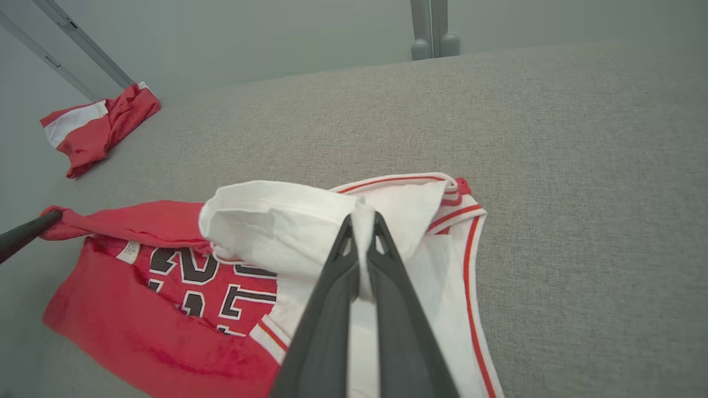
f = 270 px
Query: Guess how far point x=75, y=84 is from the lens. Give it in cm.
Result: 78.0 cm
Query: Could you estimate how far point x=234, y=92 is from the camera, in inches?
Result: 17.4 in
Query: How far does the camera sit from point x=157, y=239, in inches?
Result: 10.1 in
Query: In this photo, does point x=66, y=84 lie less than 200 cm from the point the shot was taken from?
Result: yes
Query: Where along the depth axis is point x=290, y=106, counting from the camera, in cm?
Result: 36.0 cm
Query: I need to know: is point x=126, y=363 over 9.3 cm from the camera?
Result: yes
